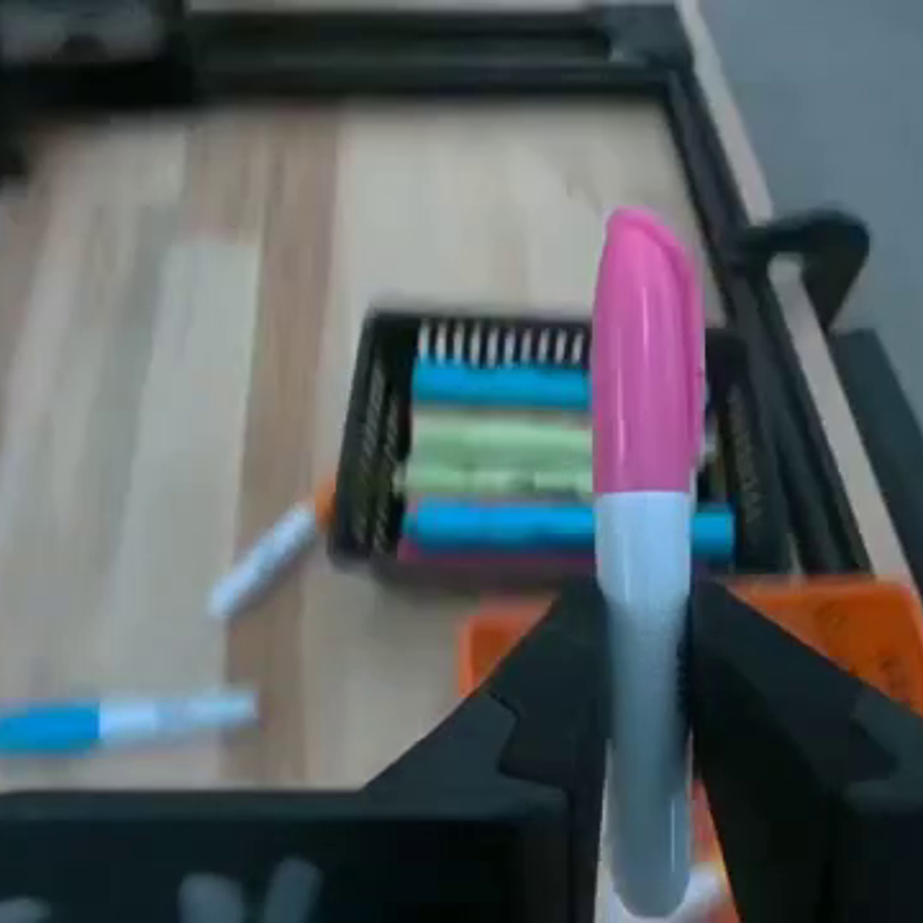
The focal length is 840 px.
> Is the pink marker near 649,311 farther from the camera or closer to it than the blue marker near 44,729?
closer
> Compared with the blue marker near 44,729, which side is the pink marker near 649,311 on in the image, left or right?
right
> relative to the pink marker near 649,311, is the orange bin near 855,619 left or right in the picture?
right
> Is the orange bin near 855,619 a place that the pink marker near 649,311 reaches by moving closer to the camera or farther from the camera?
farther
> Which direction on screen, down or up, brings the pink marker near 649,311 to the blue marker near 44,729?
down
